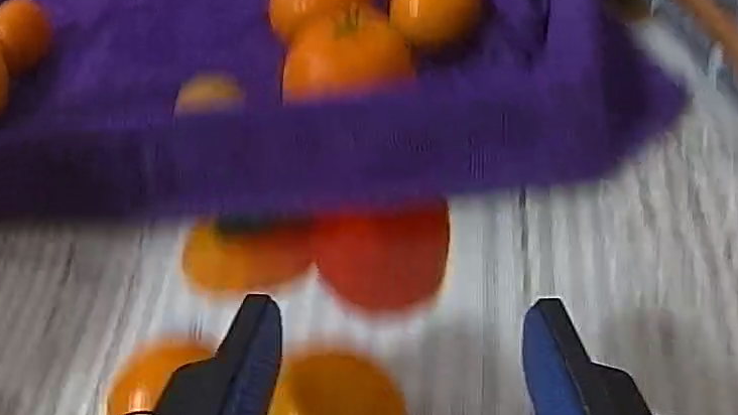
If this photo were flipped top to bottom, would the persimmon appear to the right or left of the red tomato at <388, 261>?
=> left
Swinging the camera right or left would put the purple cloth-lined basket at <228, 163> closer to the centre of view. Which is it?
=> left
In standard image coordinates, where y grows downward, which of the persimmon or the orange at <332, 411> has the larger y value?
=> the orange
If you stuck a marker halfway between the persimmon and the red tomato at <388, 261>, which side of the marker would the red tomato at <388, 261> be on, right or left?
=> right
